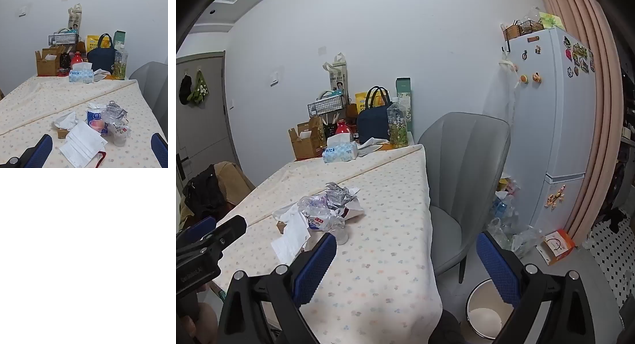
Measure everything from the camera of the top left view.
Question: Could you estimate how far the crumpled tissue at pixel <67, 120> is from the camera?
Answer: 0.323 m

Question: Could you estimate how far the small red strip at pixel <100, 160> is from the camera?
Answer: 0.227 m

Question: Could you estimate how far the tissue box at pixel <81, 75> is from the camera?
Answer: 0.663 m

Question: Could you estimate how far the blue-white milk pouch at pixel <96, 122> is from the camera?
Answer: 0.312 m

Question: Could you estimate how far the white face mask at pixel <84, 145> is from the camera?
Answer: 0.256 m

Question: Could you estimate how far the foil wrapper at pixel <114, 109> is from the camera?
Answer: 0.324 m

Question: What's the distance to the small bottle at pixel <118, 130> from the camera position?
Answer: 0.233 m

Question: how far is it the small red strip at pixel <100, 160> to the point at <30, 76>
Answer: 1.296 m

